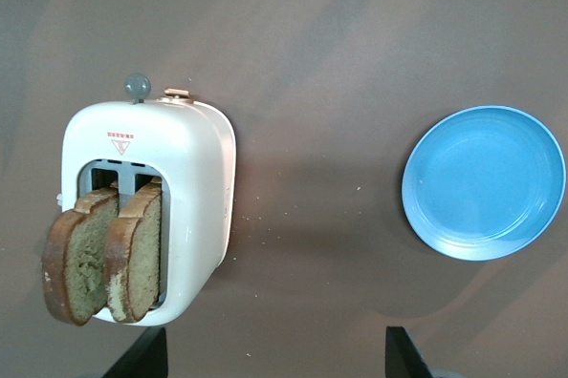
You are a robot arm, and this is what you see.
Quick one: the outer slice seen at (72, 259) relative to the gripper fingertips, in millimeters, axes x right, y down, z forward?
(-172, -10, 128)

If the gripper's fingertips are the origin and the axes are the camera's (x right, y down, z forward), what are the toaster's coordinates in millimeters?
(-103, -113, 166)

